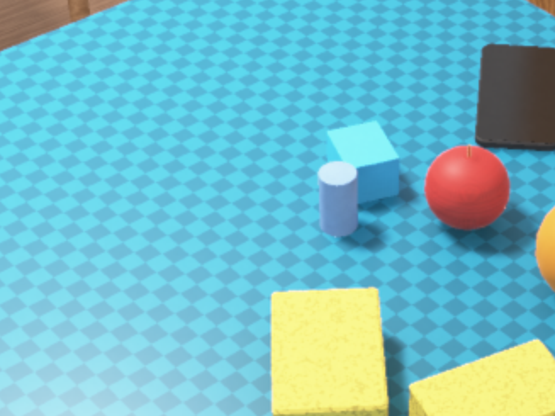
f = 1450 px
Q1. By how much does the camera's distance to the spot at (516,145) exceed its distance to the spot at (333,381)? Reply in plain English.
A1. Close to 9.3 inches.

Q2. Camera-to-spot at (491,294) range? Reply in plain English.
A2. Its depth is about 40.9 inches.

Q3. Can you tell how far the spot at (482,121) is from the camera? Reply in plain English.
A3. It's roughly 46.7 inches from the lens.

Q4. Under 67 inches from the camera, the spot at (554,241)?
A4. yes

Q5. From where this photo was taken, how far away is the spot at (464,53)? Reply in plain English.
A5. Its depth is about 50.4 inches.

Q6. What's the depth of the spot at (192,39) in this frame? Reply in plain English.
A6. It's 51.7 inches away.

